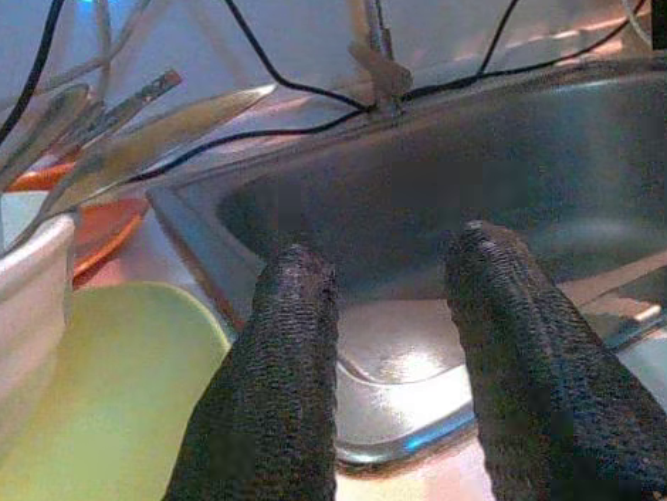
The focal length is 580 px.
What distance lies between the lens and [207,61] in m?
0.531

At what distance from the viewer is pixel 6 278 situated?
10.5 cm

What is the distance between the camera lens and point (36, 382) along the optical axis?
0.419 ft

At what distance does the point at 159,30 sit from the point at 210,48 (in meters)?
0.047

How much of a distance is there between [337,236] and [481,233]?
17.31 inches

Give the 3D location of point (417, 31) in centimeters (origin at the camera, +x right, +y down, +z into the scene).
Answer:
(9.5, -24.5, 63.2)

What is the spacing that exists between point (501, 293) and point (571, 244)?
58.3 centimetres

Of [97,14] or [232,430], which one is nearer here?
[232,430]

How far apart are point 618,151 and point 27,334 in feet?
1.969

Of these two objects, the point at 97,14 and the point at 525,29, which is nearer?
the point at 97,14

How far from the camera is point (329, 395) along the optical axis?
72 mm

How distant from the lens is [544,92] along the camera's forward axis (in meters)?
0.590

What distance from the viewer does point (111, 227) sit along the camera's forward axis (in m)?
0.358

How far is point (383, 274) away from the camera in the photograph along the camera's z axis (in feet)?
1.838

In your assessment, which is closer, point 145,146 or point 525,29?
point 145,146

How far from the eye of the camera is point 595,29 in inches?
28.71

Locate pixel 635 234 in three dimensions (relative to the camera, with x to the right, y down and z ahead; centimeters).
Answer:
(31.5, -1.6, 58.7)
